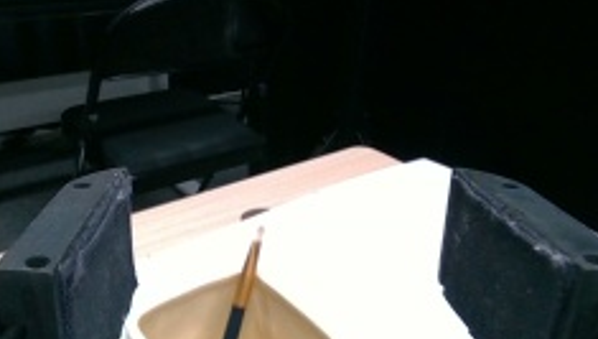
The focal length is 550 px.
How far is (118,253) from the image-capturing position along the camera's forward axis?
9.4cm

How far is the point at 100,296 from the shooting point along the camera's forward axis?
0.085 metres

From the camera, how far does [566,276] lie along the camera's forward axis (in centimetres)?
7.6

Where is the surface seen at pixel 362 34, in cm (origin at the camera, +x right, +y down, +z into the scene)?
(16.5, -35.5, 151.2)

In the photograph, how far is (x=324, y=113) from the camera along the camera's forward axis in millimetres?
1708

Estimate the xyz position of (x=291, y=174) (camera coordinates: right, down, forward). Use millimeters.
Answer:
(-11, 7, 700)

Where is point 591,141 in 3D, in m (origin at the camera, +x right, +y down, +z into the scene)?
(0.560, -0.051, 1.116)

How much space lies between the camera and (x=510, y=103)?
4.084ft

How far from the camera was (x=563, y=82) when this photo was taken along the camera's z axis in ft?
3.744

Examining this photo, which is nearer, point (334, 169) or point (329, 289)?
point (329, 289)

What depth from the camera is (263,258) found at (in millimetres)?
492

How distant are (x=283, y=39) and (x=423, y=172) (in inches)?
26.47

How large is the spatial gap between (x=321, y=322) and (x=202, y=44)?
96.8 centimetres

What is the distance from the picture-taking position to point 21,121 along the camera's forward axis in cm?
166.6

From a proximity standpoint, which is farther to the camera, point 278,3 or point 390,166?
point 278,3

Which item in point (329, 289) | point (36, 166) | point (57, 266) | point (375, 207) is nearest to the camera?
point (57, 266)

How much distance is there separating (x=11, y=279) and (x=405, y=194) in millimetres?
582

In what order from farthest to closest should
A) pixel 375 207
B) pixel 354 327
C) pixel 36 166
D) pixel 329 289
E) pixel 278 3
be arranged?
pixel 36 166 > pixel 278 3 > pixel 375 207 > pixel 329 289 > pixel 354 327

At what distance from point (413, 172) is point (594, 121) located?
0.604 metres

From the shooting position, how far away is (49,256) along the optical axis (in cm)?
7.2

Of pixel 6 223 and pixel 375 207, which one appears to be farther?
pixel 6 223

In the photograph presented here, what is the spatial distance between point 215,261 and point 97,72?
2.228 feet

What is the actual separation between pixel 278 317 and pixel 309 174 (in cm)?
42.7
